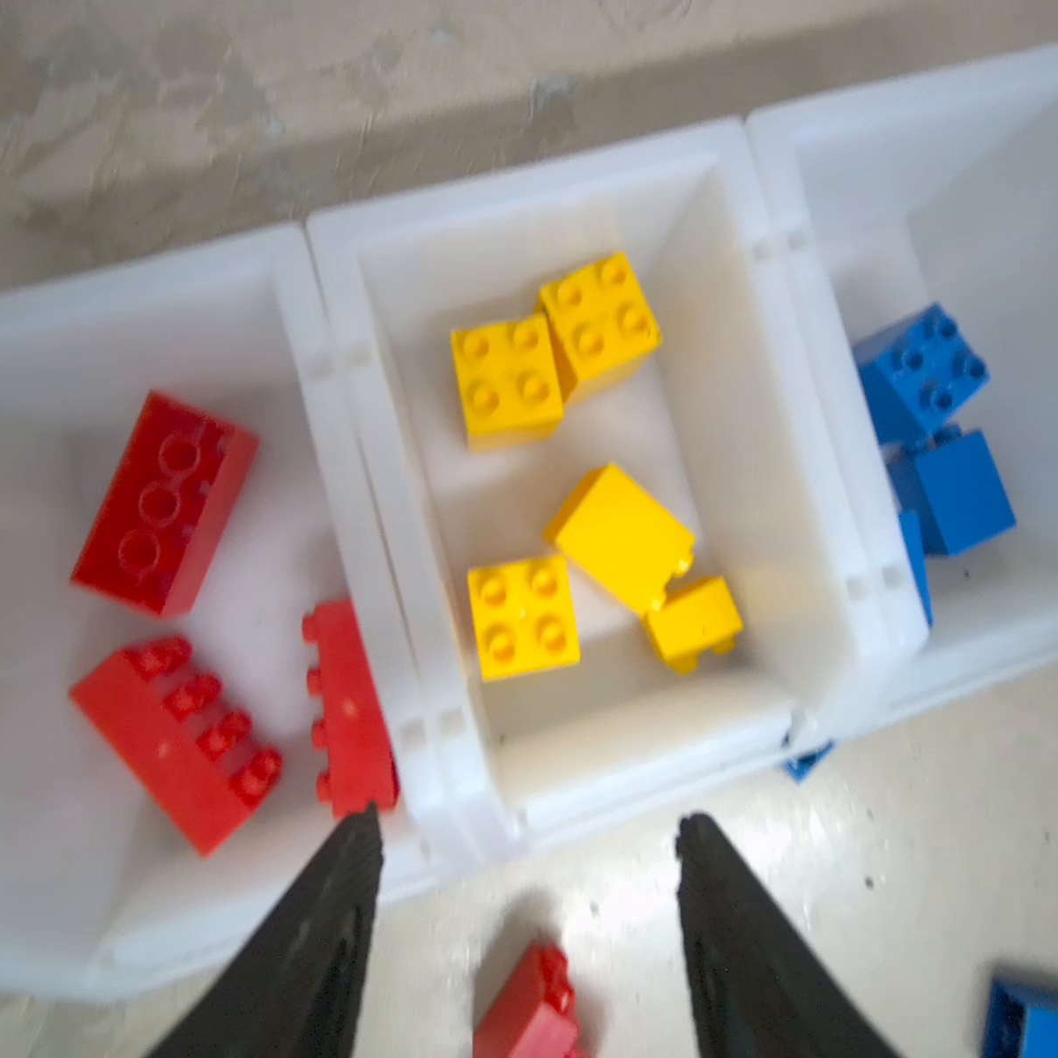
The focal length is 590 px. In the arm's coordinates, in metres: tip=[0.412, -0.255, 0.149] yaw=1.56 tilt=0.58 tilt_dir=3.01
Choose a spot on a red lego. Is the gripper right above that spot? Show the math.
Red lego: pixel (165, 512)
Where the gripper would land: (502, 700)
Gap right in the picture ≈ -0.111 m
Gap up in the picture ≈ 0.063 m
Picture right, in the arm's axes = (cos(yaw), sin(yaw)) = (cos(1.56), sin(1.56)) = (0.011, 1.000)
Picture up, in the arm's axes = (-sin(yaw), cos(yaw)) = (-1.000, 0.011)
Move = gap right × picture right + gap up × picture up = -0.111 × (0.011, 1.000) + 0.063 × (-1.000, 0.011) = (-0.064, -0.110) m
Goal = tip + move = (0.412, -0.255) + (-0.064, -0.110) = (0.348, -0.365) m
Length of the move = √((-0.064)² + (-0.110)²) = 0.127 m
Lined up (within 0.02 m)? 0.127 ≥ 0.02, so no
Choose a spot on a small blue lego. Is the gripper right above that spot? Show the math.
Small blue lego: pixel (1040, 1023)
Where the gripper would land: (502, 700)
Gap right in the picture ≈ 0.200 m
Gap up in the picture ≈ -0.111 m
Picture right, in the arm's axes = (cos(yaw), sin(yaw)) = (cos(1.56), sin(1.56)) = (0.011, 1.000)
Picture up, in the arm's axes = (-sin(yaw), cos(yaw)) = (-1.000, 0.011)
Move = gap right × picture right + gap up × picture up = 0.200 × (0.011, 1.000) + (-0.111) × (-1.000, 0.011) = (0.113, 0.199) m
Goal = tip + move = (0.412, -0.255) + (0.113, 0.199) = (0.525, -0.056) m
Length of the move = √(0.113² + 0.199²) = 0.229 m
Lined up (within 0.02 m)? 0.229 ≥ 0.02, so no
